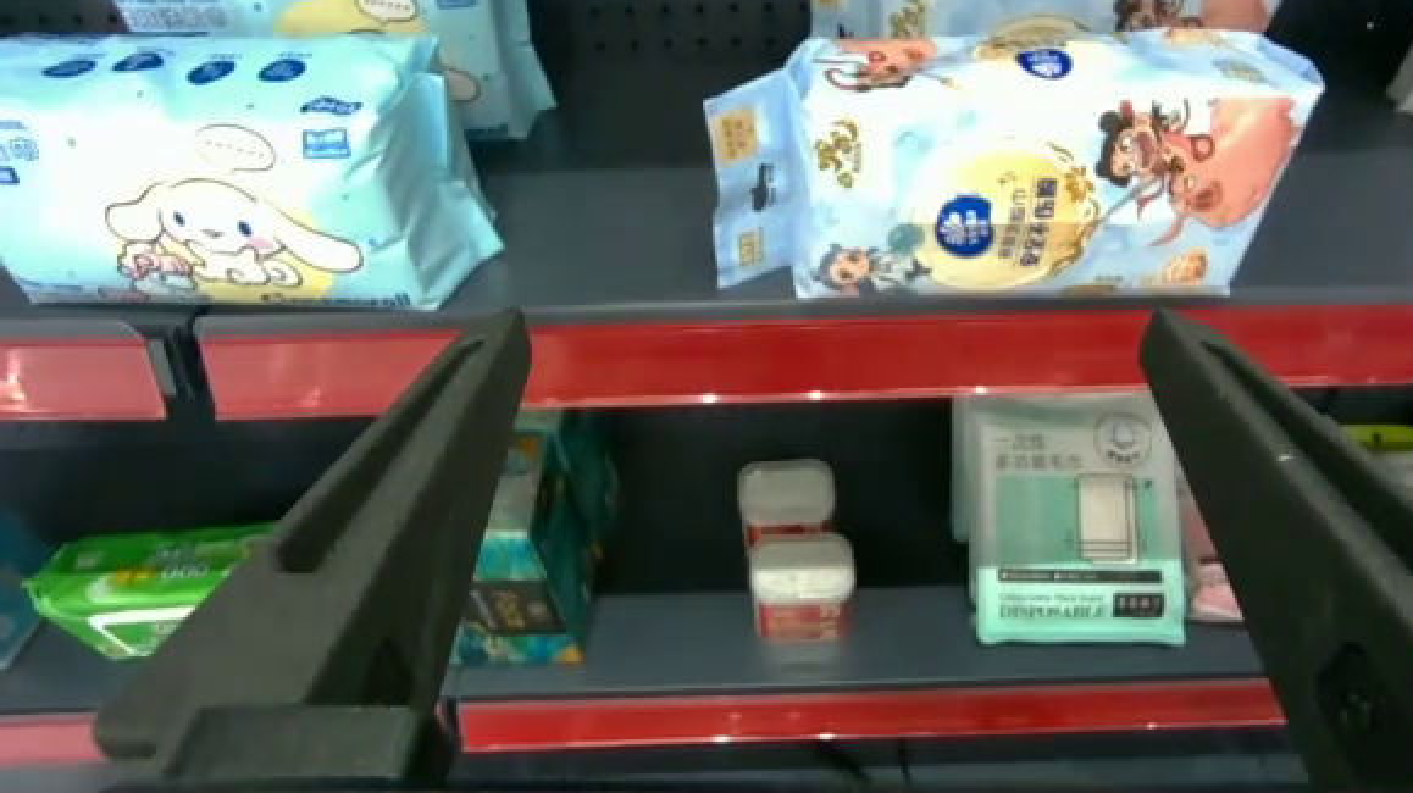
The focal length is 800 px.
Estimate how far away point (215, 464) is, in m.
0.773
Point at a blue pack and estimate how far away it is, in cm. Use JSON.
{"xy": [233, 172], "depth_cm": 32.9}
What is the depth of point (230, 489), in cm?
75.7
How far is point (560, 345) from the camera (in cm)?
37.6
